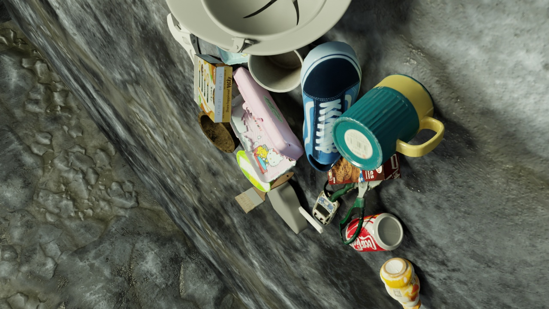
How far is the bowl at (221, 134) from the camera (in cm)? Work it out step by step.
Endpoints: (200, 112), (233, 151)
True span ~ 12.4 cm
Span in pixels = sqrt((233 - 200)**2 + (151 - 112)**2) = 51 px
Focal length ~ 390 px
Distance = focal length * true span / span in pixels = 390 * 12.4 / 51 = 94.8 cm
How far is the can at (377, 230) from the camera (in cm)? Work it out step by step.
Endpoints: (345, 233), (403, 231)
True span ~ 10.5 cm
Span in pixels = sqrt((403 - 345)**2 + (233 - 231)**2) = 58 px
Distance = focal length * true span / span in pixels = 390 * 10.5 / 58 = 70.6 cm
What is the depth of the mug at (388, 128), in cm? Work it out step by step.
Endpoints: (346, 159), (429, 92)
True span ~ 13.2 cm
Span in pixels = sqrt((429 - 346)**2 + (159 - 92)**2) = 107 px
Distance = focal length * true span / span in pixels = 390 * 13.2 / 107 = 48.1 cm
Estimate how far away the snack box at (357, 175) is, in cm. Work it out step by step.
Endpoints: (327, 171), (399, 166)
True span ~ 11.6 cm
Span in pixels = sqrt((399 - 327)**2 + (171 - 166)**2) = 72 px
Distance = focal length * true span / span in pixels = 390 * 11.6 / 72 = 62.8 cm
